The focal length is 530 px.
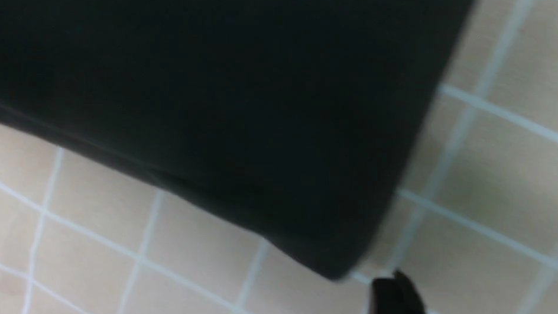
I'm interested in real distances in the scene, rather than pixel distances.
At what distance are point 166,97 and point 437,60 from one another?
91 mm

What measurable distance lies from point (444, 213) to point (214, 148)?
8.4 cm

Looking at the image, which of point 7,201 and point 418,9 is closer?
point 418,9

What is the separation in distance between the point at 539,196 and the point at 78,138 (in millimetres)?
169

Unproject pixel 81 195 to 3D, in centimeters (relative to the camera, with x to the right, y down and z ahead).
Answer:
(-8.4, 1.7, 23.2)

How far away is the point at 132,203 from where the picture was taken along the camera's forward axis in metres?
0.225

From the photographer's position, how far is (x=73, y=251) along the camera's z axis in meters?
0.242

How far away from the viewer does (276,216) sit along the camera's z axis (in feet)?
0.637

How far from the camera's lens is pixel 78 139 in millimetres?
215

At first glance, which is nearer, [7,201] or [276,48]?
[276,48]

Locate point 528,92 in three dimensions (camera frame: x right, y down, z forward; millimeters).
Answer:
(79, -20, 169)

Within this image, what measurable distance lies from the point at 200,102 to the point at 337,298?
0.092 m

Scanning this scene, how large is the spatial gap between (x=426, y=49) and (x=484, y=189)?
5.1cm

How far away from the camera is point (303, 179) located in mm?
187

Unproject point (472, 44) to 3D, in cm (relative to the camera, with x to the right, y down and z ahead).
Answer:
(6.1, -3.6, 17.0)

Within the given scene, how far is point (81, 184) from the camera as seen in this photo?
0.755ft

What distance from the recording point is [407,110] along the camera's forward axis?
175mm

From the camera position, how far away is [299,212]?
0.191 metres

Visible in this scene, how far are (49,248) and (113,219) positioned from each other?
1.56 inches

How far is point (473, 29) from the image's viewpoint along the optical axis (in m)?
0.169
